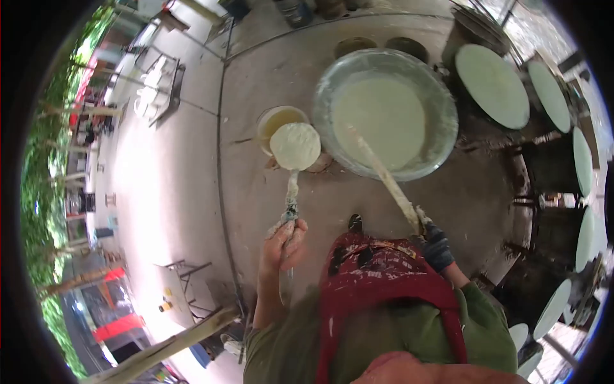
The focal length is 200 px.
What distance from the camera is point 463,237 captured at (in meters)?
1.16

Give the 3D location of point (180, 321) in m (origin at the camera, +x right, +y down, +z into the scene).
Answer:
(-1.264, 1.061, 1.197)

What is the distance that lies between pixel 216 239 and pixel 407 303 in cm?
182.4

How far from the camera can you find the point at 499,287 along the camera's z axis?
861mm

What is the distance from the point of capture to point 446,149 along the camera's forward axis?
2.005 feet

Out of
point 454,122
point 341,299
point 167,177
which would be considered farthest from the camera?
point 167,177

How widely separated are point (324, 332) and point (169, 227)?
263.2 cm

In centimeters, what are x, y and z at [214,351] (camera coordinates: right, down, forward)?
(-110.6, 153.3, 138.9)

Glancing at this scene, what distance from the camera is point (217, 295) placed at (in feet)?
5.71

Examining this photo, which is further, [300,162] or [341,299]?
[300,162]

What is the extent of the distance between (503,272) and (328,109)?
190.3 centimetres

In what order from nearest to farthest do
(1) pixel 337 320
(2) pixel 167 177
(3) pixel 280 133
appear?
(1) pixel 337 320 → (3) pixel 280 133 → (2) pixel 167 177

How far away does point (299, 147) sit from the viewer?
37.1 cm

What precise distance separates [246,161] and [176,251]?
1563 millimetres

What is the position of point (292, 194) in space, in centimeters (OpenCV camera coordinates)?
(-5.0, -1.8, 35.7)

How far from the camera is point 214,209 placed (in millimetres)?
1661

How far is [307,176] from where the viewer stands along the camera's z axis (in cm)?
136.5

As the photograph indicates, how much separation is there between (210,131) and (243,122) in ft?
1.45

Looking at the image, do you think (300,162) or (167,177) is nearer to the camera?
(300,162)

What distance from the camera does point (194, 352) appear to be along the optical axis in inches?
49.82

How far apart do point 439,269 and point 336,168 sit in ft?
3.41

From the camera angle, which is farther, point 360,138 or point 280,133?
point 360,138

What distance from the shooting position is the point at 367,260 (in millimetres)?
470
